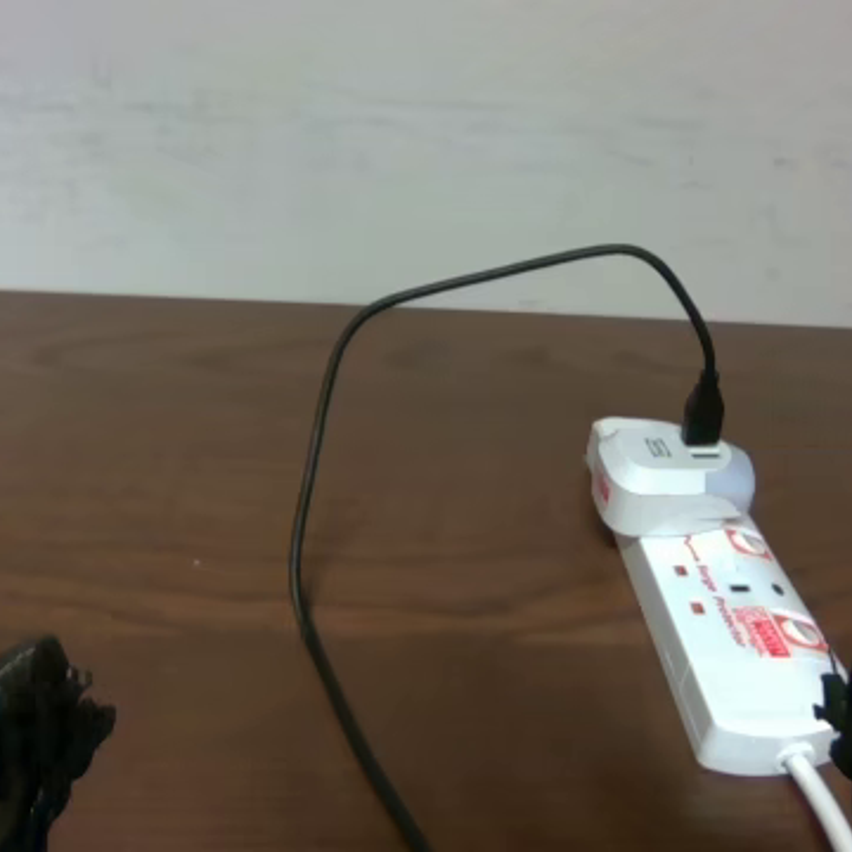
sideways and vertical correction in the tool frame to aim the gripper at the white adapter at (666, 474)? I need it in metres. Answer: Move the gripper 0.096 m right and 0.091 m down.
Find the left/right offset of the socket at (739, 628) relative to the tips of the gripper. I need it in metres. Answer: Should be 0.112 m right.
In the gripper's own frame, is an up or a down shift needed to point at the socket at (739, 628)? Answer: To aim directly at the socket at (739, 628), the end effector must shift, in its own frame, down.
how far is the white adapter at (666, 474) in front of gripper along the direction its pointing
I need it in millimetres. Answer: Close to 229 mm.
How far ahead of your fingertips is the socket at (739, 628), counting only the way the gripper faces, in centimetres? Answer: That'd be 16.4 cm.
